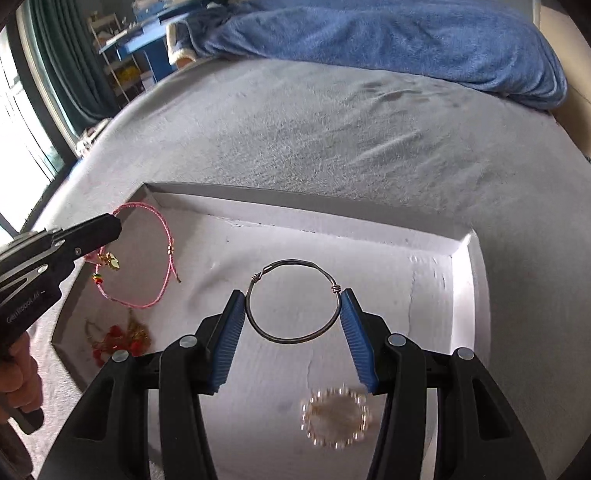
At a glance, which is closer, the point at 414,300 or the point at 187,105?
the point at 414,300

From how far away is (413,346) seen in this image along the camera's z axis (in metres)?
0.070

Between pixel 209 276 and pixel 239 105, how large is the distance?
324mm

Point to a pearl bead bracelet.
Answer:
[334, 416]

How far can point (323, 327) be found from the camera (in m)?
0.142

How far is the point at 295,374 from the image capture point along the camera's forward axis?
12.7cm

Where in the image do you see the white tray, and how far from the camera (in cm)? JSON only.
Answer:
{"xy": [467, 289], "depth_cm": 11.8}

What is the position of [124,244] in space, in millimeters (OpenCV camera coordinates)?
(-167, 5, 188)

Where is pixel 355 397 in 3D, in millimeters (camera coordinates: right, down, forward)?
(34, 89, 110)

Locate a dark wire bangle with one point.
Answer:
(293,299)

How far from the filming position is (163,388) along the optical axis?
5.1cm

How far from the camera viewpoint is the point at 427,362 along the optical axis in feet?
0.218

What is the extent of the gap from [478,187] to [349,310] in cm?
22.6

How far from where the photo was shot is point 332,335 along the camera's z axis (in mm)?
139

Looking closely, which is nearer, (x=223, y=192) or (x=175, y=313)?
(x=175, y=313)

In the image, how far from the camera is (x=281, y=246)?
0.588 ft

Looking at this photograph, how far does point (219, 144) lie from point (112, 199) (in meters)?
0.174

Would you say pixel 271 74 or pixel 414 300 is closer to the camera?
pixel 414 300

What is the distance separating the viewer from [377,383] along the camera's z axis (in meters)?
0.061

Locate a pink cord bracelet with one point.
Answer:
(154,263)

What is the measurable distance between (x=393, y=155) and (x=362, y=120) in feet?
0.268
